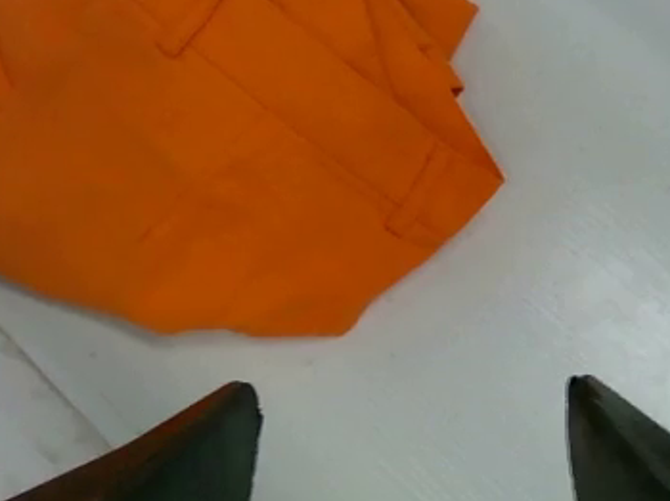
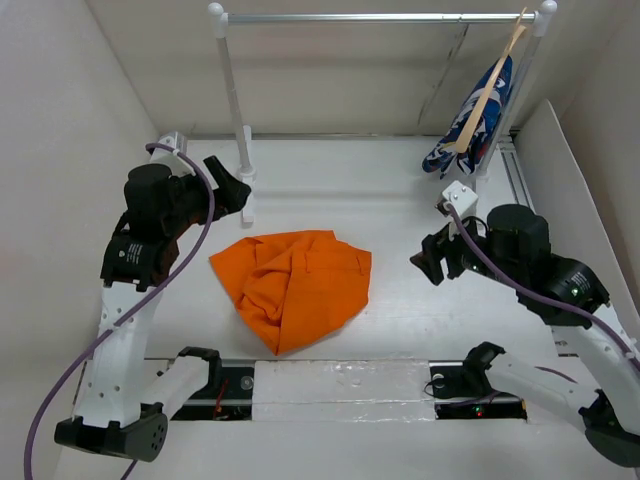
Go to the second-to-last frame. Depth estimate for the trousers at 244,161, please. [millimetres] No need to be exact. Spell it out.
Four hundred four millimetres

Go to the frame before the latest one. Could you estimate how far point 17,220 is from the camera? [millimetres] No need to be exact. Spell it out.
Four hundred thirty-six millimetres

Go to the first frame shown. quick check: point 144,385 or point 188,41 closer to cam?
Point 188,41

